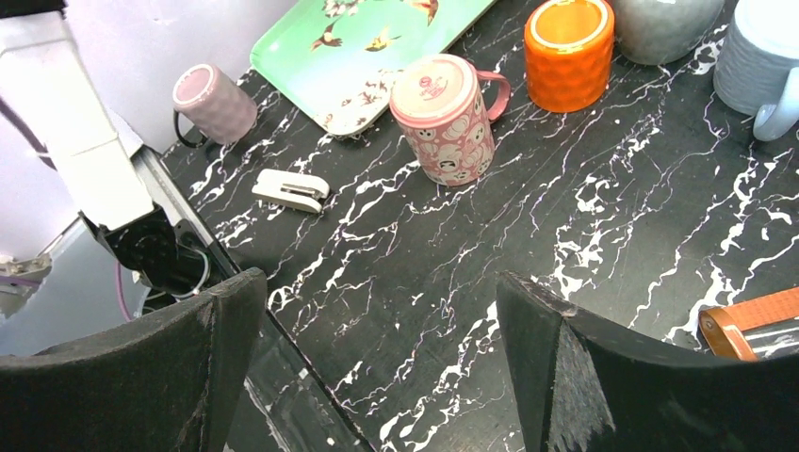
On a centred gripper, which side is a bumper pad against the orange mug @ <569, 37> least needed, left or right? Answer: left
Looking from the camera, where would a wedge on the orange mug @ <569, 37> stop it from drifting sideways into the pink patterned mug @ <443, 113>, left or right? Answer: left
A time-of-flight sensor at the camera times light round trips. Which gives the longer round trip: the pink patterned mug @ <443, 113> or the lilac mug @ <212, 100>? Answer: the lilac mug
For an arm entering from the right edge of the camera's view, which of the pink patterned mug @ <443, 113> or the lilac mug @ <212, 100> is first in line? Answer: the pink patterned mug
Does reaching the lilac mug @ <212, 100> with the camera take a longer move than reaching the pink patterned mug @ <443, 113>? Answer: yes
If the lilac mug @ <212, 100> were nudged away from the picture's centre line, which way would it travel, right or left? Answer: left
